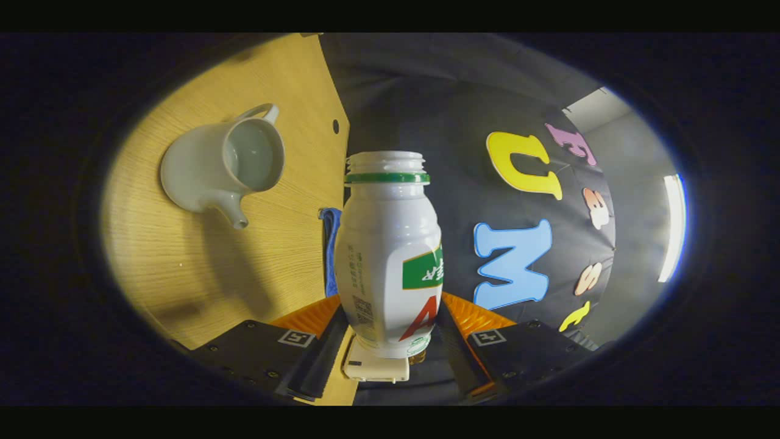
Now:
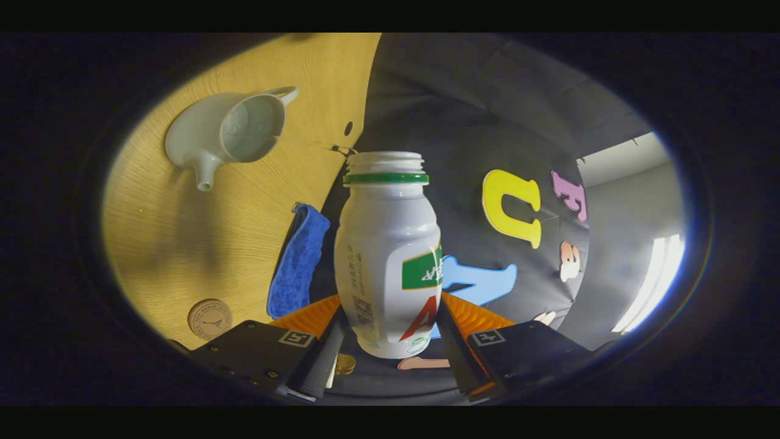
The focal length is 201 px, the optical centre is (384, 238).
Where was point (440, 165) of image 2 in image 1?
[440, 140]
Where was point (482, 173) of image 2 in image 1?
[482, 138]
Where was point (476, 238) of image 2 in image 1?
[501, 200]
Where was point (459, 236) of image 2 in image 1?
[484, 201]
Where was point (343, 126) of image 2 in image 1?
[330, 126]
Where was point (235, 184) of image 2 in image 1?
[258, 210]
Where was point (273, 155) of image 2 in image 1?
[283, 171]
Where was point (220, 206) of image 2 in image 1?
[251, 235]
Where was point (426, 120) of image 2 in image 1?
[410, 98]
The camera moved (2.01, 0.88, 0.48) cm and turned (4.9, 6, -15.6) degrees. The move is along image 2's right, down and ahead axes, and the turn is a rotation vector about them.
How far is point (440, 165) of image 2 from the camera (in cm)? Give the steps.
Match in image 1: (440, 140)
Lens distortion: too large to triangulate
Depth by eye: about 61.8 cm
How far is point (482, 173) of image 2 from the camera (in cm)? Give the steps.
Match in image 1: (482, 138)
Lens distortion: too large to triangulate
Depth by eye: about 61.9 cm
